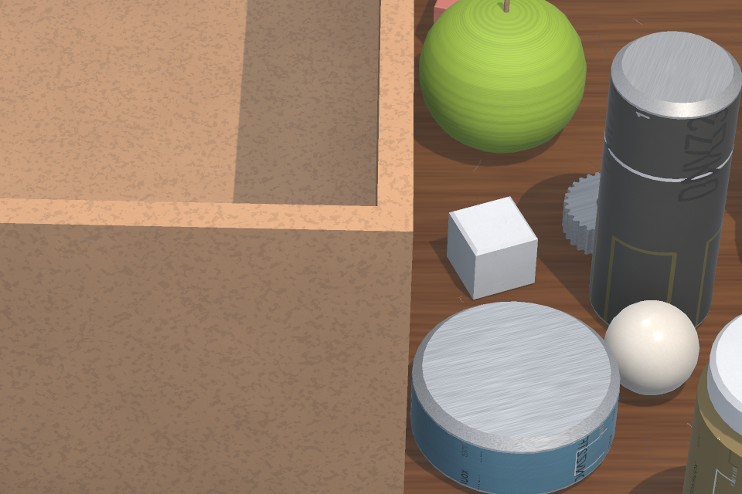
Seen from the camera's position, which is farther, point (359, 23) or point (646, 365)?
point (359, 23)

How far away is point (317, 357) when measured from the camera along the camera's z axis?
3.422 ft

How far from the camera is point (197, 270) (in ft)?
3.322

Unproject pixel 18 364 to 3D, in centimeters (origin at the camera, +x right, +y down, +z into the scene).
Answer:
(-13.2, 4.4, 104.8)

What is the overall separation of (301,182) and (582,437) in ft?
0.707

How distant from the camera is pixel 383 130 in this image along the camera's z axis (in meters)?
1.037

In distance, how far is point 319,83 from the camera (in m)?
1.313

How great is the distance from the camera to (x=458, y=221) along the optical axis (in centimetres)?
120.8

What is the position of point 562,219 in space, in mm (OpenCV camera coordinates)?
(86, -12, 1252)

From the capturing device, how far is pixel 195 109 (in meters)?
1.298

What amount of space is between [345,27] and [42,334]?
1.162 feet

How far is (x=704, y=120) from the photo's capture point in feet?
3.640

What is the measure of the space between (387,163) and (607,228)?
6.75 inches

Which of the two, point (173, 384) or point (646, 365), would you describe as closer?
point (173, 384)

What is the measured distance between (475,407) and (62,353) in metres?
0.177

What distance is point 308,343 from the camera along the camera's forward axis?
1.038 metres

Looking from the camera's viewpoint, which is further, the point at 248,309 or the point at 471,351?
the point at 471,351
